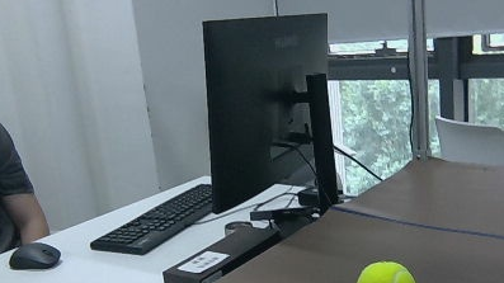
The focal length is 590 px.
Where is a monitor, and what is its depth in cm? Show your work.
Pixel: (265, 64)
Edges: (265, 16), (274, 184)
Size in the image = sqrt((274 - 265)**2 + (184 - 16)**2) = 168 px
True size ~ 32.3 cm
Distance = focal length * true size / size in the image = 590 * 32.3 / 168 = 113.4 cm
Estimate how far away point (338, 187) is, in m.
1.228
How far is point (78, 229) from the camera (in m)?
1.407
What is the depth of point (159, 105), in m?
2.365
